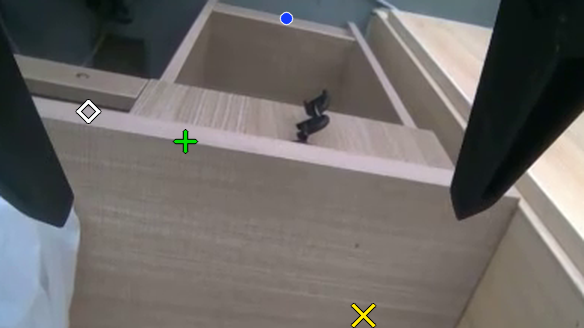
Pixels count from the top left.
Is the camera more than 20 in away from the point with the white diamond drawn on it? Nope
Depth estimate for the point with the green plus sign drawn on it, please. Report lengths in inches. Approx. 14.3 in
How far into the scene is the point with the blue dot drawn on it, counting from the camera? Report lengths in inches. Approx. 37.9 in
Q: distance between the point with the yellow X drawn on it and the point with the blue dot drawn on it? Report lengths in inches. Approx. 26.3 in
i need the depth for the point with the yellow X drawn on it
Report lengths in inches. Approx. 17.5 in
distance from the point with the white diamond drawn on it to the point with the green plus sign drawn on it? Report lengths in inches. Approx. 3.2 in
